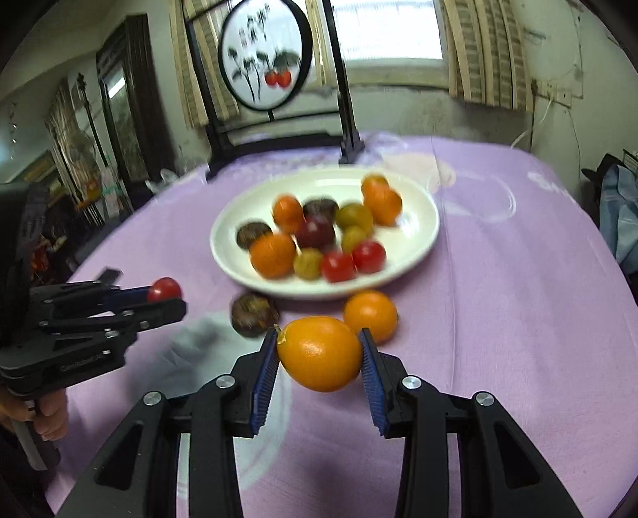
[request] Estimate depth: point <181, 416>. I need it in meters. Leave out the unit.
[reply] 0.060
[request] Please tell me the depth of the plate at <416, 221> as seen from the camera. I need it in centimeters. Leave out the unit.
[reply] 26.7
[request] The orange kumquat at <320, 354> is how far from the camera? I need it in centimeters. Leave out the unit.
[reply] 9.6
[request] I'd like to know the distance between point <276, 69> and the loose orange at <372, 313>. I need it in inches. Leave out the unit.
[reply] 19.1
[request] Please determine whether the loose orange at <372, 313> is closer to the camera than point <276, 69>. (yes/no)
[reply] yes
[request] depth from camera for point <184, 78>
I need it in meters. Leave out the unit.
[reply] 0.870
